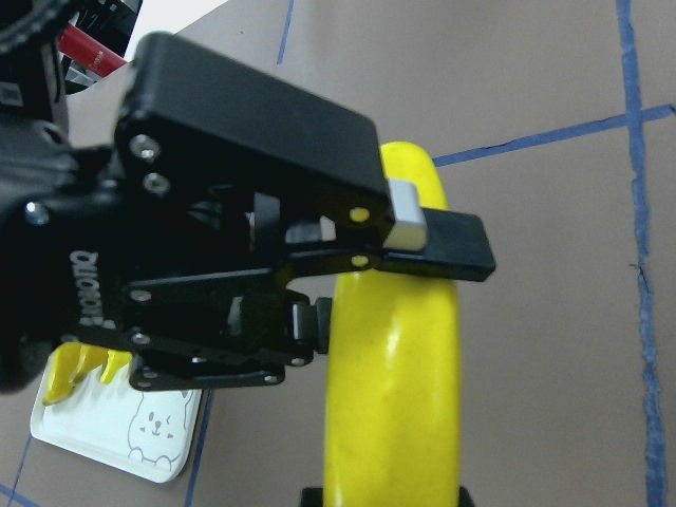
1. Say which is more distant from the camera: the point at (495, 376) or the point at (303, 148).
The point at (495, 376).
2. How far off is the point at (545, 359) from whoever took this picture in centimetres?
Approximately 32.6 cm.
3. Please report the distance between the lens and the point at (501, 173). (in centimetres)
Approximately 39.3 cm.
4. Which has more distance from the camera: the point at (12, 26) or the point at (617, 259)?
The point at (617, 259).
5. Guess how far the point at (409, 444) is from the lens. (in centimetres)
Approximately 11.9 cm.
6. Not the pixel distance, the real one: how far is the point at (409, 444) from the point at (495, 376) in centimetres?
Approximately 24.5 cm.
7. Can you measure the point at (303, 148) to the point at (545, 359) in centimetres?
Approximately 27.9 cm.
